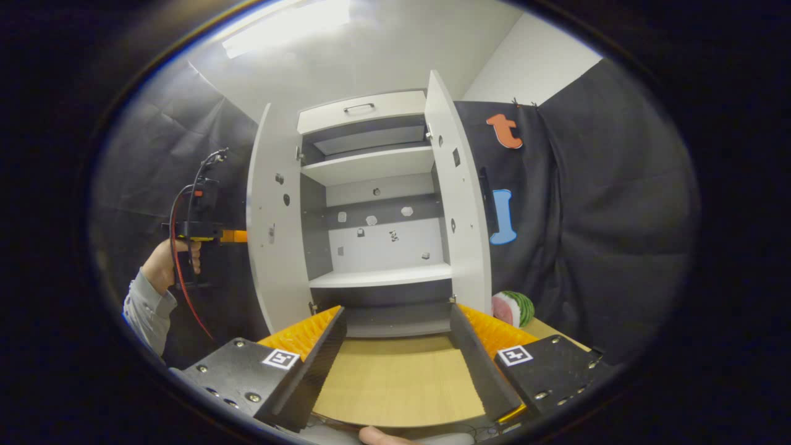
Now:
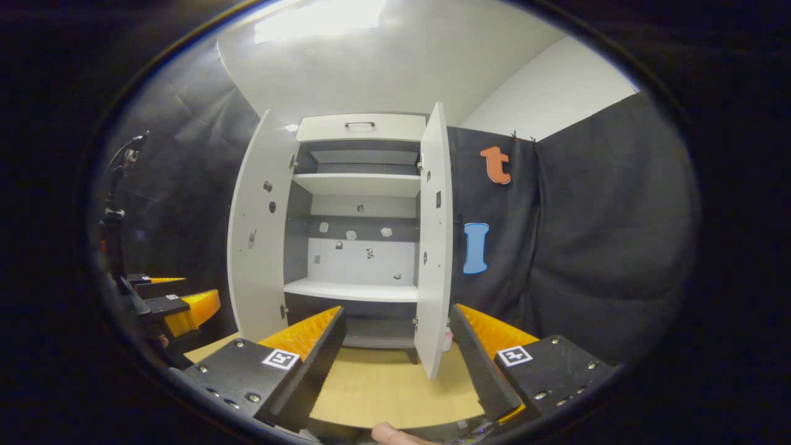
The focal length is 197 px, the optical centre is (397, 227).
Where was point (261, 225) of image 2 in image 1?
[279, 218]
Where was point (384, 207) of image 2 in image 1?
[399, 186]
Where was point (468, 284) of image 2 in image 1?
[501, 255]
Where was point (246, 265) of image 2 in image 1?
[265, 261]
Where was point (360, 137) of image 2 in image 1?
[362, 119]
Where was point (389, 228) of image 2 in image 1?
[409, 207]
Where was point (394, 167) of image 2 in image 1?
[402, 145]
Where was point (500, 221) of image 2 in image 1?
[521, 186]
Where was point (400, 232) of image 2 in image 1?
[421, 209]
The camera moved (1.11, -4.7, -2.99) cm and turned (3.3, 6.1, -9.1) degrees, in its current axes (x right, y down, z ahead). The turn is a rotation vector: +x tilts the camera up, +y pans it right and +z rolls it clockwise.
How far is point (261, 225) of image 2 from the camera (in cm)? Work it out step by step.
Same point in image 1: (279, 218)
Lens distortion: too large to triangulate
Estimated depth ≈ 44.5 cm
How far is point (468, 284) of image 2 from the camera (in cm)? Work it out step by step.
Same point in image 1: (501, 255)
Lens distortion: too large to triangulate
Estimated depth ≈ 86.3 cm
